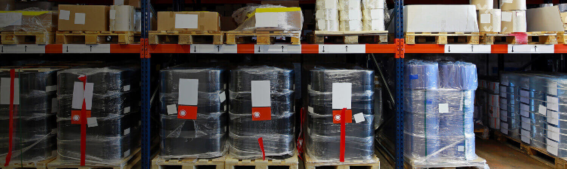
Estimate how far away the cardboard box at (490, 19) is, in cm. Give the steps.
Opposite edges: (477, 20), (501, 20)
Actual size ~ 28.7 cm
Size in the image = 501 - 477 = 24 px
Focal length ~ 320 px
Depth = focal length * actual size / size in the image = 320 * 28.7 / 24 = 382.7 cm
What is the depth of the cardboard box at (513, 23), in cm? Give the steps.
Opposite edges: (501, 21), (526, 21)
Actual size ~ 32.3 cm
Size in the image = 526 - 501 = 25 px
Depth = focal length * actual size / size in the image = 320 * 32.3 / 25 = 413.4 cm
